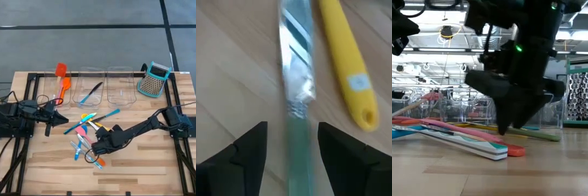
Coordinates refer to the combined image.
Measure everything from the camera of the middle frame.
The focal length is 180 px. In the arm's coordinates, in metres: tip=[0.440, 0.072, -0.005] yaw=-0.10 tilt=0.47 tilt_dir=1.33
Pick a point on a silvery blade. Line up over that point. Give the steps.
Silvery blade: pixel (295, 98)
Going straight down, the gripper lands at: (292, 128)
Offset right in the picture ≈ 0.002 m
Offset up in the picture ≈ 0.019 m
Picture right, in the arm's axes = (cos(yaw), sin(yaw)) = (cos(-0.10), sin(-0.10)) = (0.995, -0.100)
Picture up, in the arm's axes = (-sin(yaw), cos(yaw)) = (0.100, 0.995)
Move = offset right × picture right + offset up × picture up = 0.002 × (0.995, -0.100) + 0.019 × (0.100, 0.995) = (0.004, 0.019) m
Target = tip + move = (0.440, 0.072) + (0.004, 0.019) = (0.444, 0.091) m
Length of the move = √(0.004² + 0.019²) = 0.019 m
Lined up already (within 0.02 m)? 0.019 < 0.02, so yes
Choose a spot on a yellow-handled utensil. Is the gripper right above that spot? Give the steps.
Yellow-handled utensil: pixel (348, 65)
Going straight down, the gripper lands at: (292, 128)
Offset right in the picture ≈ 0.035 m
Offset up in the picture ≈ 0.041 m
Picture right, in the arm's axes = (cos(yaw), sin(yaw)) = (cos(-0.10), sin(-0.10)) = (0.995, -0.100)
Picture up, in the arm's axes = (-sin(yaw), cos(yaw)) = (0.100, 0.995)
Move = offset right × picture right + offset up × picture up = 0.035 × (0.995, -0.100) + 0.041 × (0.100, 0.995) = (0.039, 0.037) m
Target = tip + move = (0.440, 0.072) + (0.039, 0.037) = (0.479, 0.109) m
Length of the move = √(0.039² + 0.037²) = 0.054 m
Lined up (within 0.02 m)? 0.054 ≥ 0.02, so no
